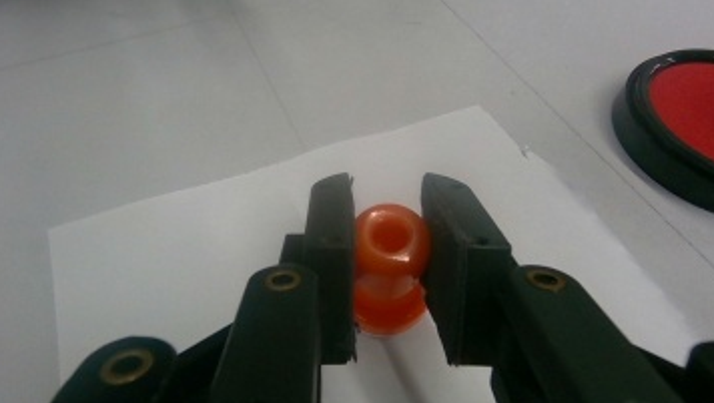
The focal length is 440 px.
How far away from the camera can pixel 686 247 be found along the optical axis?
0.433ft

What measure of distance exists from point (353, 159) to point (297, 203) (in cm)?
2.5

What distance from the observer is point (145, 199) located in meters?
0.137

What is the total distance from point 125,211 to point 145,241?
0.046 feet

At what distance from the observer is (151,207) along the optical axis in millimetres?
135

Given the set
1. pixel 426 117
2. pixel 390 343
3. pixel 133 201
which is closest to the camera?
pixel 390 343

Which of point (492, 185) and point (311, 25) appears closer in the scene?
point (492, 185)

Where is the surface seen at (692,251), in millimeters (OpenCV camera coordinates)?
(100, 15, 131)

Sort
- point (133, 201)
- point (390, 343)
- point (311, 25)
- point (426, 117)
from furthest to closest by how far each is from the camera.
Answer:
point (311, 25) → point (426, 117) → point (133, 201) → point (390, 343)

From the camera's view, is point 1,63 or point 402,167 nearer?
point 402,167

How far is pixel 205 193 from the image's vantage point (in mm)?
138

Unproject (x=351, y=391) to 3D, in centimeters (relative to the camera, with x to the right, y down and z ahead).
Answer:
(-0.1, 4.6, 10.7)

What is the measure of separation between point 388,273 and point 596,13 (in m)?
0.185

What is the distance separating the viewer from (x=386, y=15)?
19.4 centimetres

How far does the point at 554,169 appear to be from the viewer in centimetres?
14.7

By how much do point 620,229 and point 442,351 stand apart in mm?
70

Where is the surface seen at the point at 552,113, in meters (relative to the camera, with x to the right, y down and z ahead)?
(0.073, -0.033, 0.162)

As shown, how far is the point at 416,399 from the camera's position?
0.351 ft

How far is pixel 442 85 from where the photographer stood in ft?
0.555

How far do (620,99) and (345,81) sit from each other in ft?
0.331

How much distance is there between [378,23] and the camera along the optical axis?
0.627ft

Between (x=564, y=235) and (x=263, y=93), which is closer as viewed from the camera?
(x=564, y=235)

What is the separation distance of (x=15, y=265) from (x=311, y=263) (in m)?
0.108
